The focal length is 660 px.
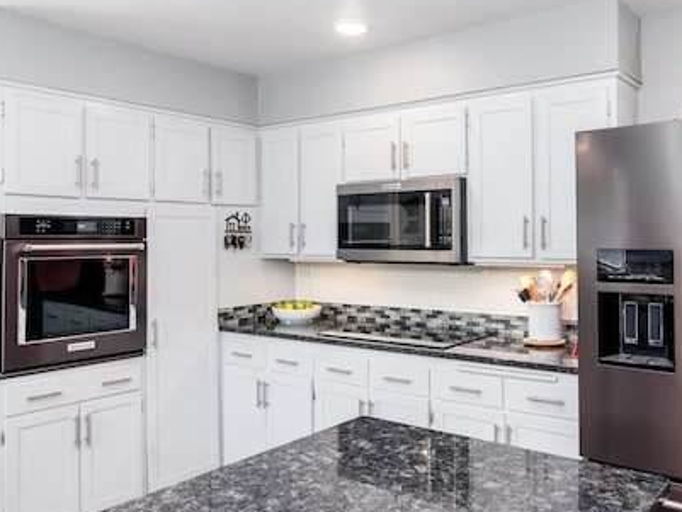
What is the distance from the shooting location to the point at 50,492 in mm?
3250

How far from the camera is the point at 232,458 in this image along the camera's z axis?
156 inches

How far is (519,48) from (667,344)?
5.29 ft

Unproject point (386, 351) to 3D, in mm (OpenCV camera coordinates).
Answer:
(230, 472, 3226)

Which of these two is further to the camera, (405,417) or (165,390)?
(165,390)

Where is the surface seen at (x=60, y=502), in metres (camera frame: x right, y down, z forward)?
(-1.36, 1.20, 3.28)

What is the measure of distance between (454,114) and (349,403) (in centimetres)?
158

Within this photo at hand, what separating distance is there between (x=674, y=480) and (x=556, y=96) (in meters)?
1.74

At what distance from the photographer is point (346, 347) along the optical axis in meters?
3.41

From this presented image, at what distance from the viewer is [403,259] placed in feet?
11.3

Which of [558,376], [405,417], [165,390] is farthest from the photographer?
[165,390]

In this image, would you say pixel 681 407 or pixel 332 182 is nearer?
pixel 681 407

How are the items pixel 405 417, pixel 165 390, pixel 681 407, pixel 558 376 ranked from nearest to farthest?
pixel 681 407
pixel 558 376
pixel 405 417
pixel 165 390

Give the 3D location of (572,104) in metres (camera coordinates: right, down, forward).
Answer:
(1.05, -0.69, 2.93)

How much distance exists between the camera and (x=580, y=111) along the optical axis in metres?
2.91

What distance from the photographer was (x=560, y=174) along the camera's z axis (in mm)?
2954

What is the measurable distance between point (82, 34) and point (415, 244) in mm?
1956

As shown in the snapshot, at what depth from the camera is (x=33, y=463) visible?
3199 mm

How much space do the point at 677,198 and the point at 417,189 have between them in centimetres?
148

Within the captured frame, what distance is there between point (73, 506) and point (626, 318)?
9.04 feet

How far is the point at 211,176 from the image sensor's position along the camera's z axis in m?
4.00

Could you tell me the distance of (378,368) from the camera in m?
3.27

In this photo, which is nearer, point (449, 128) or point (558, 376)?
point (558, 376)
